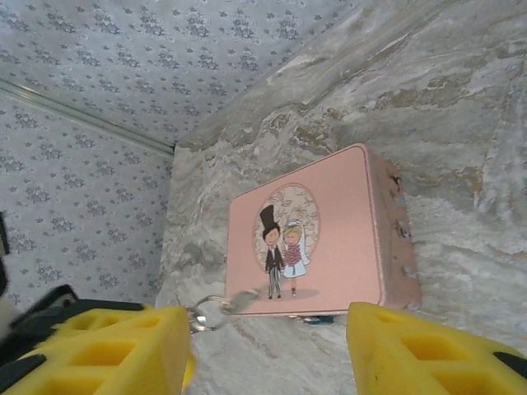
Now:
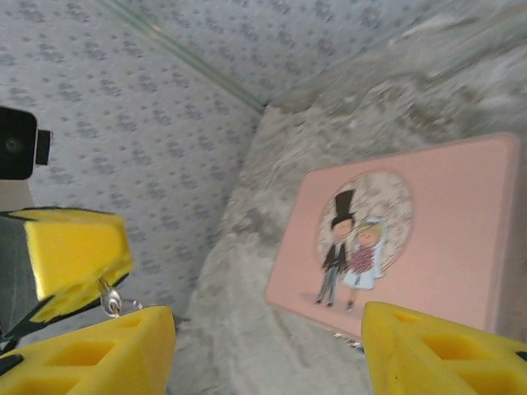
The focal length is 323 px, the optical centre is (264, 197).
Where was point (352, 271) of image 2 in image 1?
[288, 265]
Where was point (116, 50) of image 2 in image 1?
[7, 125]
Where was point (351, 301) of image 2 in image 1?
[293, 288]
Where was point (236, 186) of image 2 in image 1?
[166, 227]
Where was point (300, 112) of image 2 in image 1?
[209, 147]
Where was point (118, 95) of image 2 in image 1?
[22, 169]
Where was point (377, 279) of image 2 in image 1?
[306, 265]
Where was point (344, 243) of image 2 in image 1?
[277, 246]
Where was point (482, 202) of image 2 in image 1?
[356, 192]
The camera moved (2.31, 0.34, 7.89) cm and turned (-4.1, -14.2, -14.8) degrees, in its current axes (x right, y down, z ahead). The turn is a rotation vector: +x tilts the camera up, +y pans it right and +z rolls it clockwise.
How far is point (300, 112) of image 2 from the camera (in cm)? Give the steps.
In image 1: (209, 147)
Lens distortion: small
Corrected for the turn = (209, 147) rotated by (4.1, 14.2, 14.8) degrees = (306, 121)
Shift in y = 121 - 112 = 9 px, too small to triangulate
Depth: about 70.8 cm
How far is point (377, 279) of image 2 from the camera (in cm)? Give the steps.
In image 1: (306, 265)
Lens distortion: small
Corrected for the turn = (306, 265) rotated by (4.1, 14.2, 14.8) degrees = (373, 264)
Shift in y = 264 - 279 = -15 px
Pixels from centre = 264 - 197 = 67 px
Depth = (focal length * move down - pixels from centre * move ahead) / shift = (323 * 0.34 - 67 * 7.89) / (-15) = (109.82 - 528.63) / (-15) = -418.81 / (-15) = 27.9 cm
